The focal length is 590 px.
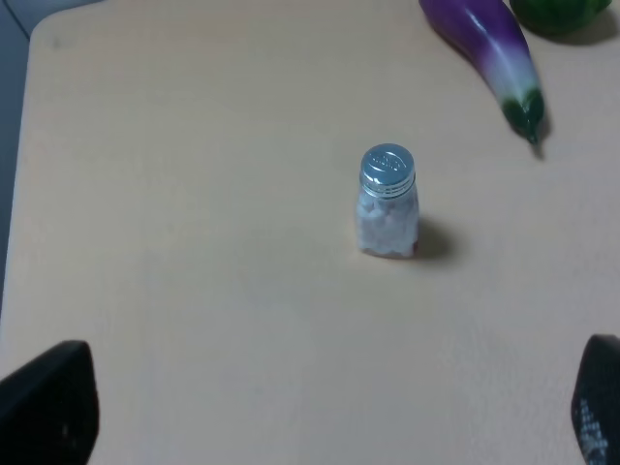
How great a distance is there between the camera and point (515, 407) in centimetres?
33.8

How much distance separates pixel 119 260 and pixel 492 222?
260 millimetres

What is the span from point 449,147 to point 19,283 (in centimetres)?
32.2

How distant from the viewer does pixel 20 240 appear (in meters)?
0.432

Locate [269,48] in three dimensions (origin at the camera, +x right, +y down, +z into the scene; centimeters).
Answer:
(-4.0, -16.3, 51.5)

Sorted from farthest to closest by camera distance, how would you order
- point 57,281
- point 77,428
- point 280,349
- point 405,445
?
point 57,281, point 280,349, point 405,445, point 77,428

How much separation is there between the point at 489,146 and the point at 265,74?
0.639 feet

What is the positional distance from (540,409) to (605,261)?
11.0 cm

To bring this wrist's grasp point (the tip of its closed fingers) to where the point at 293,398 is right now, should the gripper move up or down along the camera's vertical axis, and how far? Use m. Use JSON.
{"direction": "down", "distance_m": 0.067}

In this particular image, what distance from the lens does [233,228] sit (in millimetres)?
420

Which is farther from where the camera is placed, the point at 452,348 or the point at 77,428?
the point at 452,348

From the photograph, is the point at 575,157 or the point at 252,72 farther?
the point at 252,72

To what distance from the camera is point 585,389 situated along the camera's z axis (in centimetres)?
12.0

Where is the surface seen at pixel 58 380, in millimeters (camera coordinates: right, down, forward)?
(-46, 26, 107)

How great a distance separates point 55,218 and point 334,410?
0.252 metres

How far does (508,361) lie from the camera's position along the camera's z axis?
0.352m

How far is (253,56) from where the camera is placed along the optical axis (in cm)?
51.2

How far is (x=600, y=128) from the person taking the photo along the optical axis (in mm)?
436

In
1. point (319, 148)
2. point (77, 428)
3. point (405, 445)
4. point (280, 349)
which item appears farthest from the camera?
point (319, 148)

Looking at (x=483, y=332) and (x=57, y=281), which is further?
(x=57, y=281)

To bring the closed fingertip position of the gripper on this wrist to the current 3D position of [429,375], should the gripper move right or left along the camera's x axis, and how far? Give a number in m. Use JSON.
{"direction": "right", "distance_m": 0.065}

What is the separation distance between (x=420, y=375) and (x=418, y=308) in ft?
0.143

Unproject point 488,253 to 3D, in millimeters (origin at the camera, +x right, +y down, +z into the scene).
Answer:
(115, 12, 391)

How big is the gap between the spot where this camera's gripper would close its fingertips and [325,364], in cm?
24.3

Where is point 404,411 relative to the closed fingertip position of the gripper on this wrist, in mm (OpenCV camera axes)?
(48, 72, 218)

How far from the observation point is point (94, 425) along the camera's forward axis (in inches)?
4.84

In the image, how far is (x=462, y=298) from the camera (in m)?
0.376
